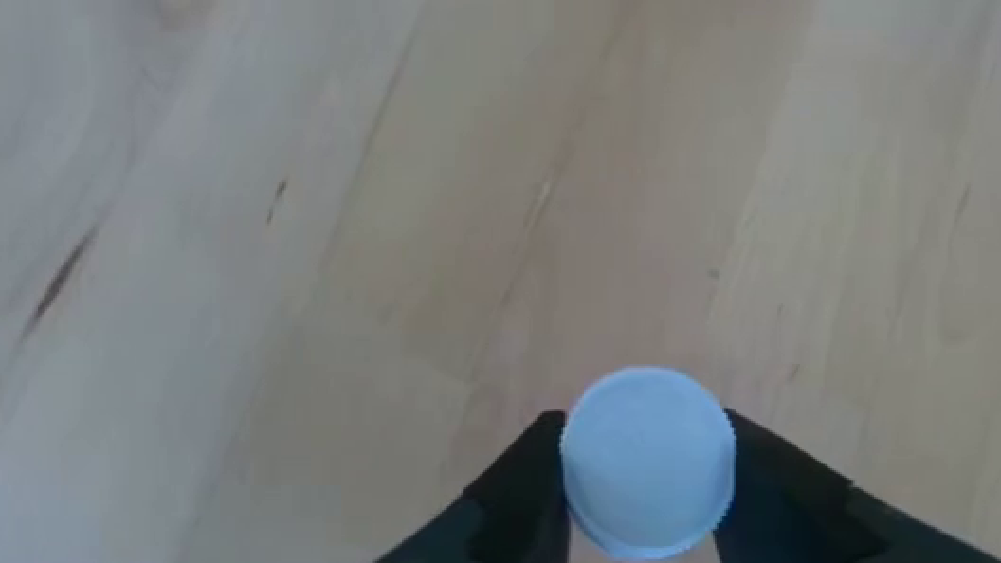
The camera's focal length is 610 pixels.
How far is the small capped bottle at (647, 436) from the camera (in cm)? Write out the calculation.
Real span ~ 2.9 cm
Opposite edges: (647, 366), (647, 560)
Span in the image = 560 - 366 = 194 px
Distance = focal length * real span / span in the image = 610 * 2.9 / 194 = 9.1 cm
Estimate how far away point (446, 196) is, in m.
0.15
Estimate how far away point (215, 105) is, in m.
0.15
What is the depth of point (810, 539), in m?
0.07
